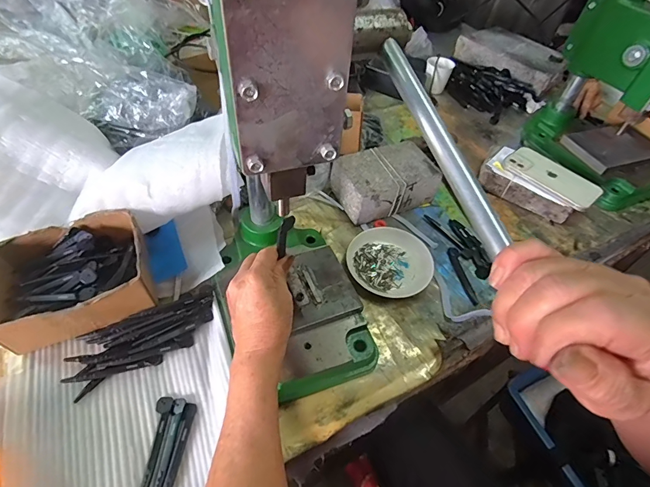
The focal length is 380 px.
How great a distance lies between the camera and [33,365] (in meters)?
0.419

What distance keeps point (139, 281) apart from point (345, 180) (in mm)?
320

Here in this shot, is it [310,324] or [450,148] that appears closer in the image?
[450,148]

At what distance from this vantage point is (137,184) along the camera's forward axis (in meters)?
0.465

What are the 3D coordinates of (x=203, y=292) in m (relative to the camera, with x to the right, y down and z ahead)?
(-0.155, 0.062, 0.482)

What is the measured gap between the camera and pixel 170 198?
478 mm

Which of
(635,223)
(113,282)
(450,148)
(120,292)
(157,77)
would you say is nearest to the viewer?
(450,148)

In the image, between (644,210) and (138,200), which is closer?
(138,200)

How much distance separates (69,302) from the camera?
1.372 feet

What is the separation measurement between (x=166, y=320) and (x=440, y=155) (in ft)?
1.167

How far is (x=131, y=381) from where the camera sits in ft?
1.375

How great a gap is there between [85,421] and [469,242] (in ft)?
1.752

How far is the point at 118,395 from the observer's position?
0.409 m

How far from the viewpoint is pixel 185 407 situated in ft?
1.312

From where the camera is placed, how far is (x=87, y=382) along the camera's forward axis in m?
0.409

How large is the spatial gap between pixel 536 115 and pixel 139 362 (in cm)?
81.1

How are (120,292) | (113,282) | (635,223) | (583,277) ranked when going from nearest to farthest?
1. (583,277)
2. (120,292)
3. (113,282)
4. (635,223)

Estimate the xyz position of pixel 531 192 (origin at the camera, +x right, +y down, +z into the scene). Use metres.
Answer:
(0.334, -0.082, 0.621)

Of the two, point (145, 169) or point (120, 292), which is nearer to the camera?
point (120, 292)

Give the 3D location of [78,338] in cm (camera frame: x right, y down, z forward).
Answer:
(-28.8, 11.1, 44.2)

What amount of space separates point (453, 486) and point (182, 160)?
48.9 cm

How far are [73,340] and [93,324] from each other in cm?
3.1

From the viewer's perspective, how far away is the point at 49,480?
1.142ft
